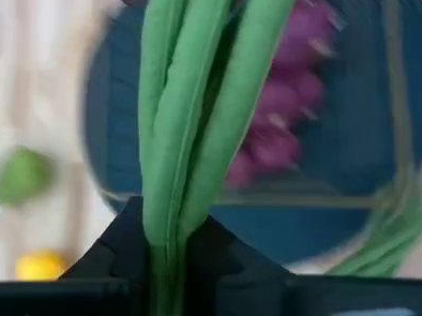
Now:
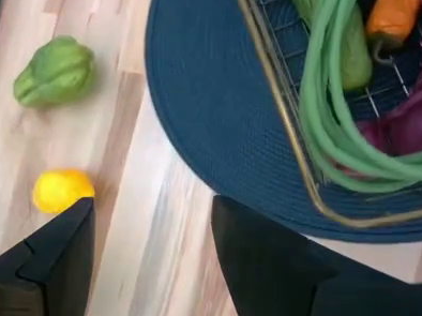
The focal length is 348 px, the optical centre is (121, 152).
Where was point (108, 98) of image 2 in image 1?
[61, 188]
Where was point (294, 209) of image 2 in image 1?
hidden
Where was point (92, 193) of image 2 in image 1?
[61, 267]
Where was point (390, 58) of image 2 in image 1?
hidden
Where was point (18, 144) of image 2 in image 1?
[5, 234]
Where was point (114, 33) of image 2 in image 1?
[59, 133]
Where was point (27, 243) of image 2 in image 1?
on the gripper
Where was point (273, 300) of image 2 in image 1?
on the gripper
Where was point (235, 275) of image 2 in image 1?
on the gripper
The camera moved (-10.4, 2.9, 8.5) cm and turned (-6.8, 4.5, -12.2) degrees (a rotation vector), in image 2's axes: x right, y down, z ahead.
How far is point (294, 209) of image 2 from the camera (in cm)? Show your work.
In image 1: hidden, so can't triangulate
Depth by eye ≈ 30.9 cm
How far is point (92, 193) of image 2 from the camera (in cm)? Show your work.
In image 1: (61, 267)
Lens distortion: small
With the camera's turn undone = (61, 267) rotated by (6.8, -4.5, 12.2) degrees = (16, 207)
Disparity in x = 16 − 92 = -76 px
Pixels from centre = 16 − 121 = -105 px
Depth = (focal length × move right − pixels from centre × move ahead) ÷ disparity = (348 × (-10.4) − (-105) × 8.5) ÷ (-76) = (-3619.2 − (-892.5)) ÷ (-76) = -2726.7 ÷ (-76) = 35.9 cm
